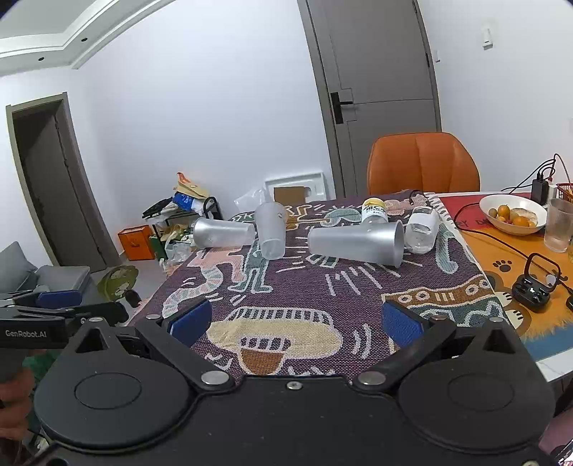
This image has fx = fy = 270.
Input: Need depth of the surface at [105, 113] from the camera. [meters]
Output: The camera is 1.916m from the surface at [105, 113].
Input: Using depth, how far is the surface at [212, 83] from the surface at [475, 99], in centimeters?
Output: Straight line: 181.2cm.
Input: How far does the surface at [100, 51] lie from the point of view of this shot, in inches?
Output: Around 63.4in.
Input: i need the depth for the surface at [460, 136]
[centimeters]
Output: It's about 136.6cm away.
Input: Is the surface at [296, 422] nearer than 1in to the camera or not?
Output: no
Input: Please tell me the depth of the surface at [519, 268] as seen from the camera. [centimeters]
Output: It's about 37.1cm away.
